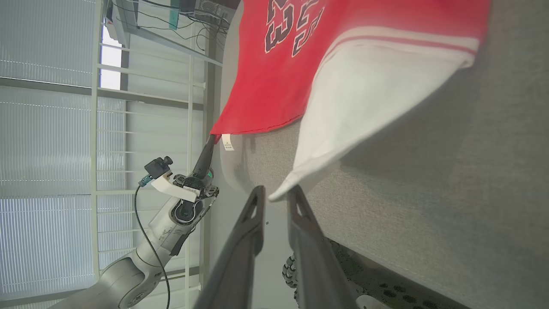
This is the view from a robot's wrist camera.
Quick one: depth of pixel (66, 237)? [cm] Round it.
154
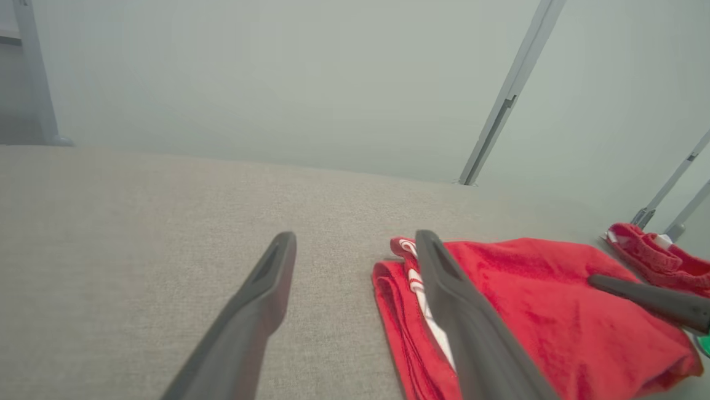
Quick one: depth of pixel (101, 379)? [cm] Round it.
15
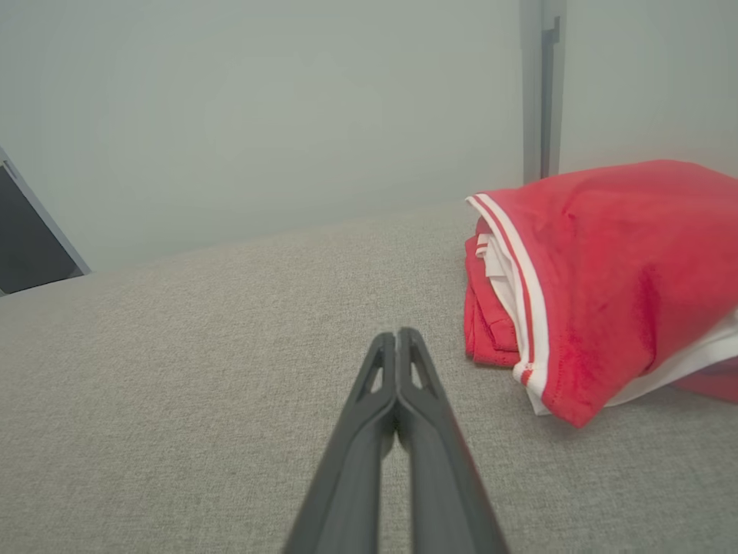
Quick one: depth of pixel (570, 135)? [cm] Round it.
63
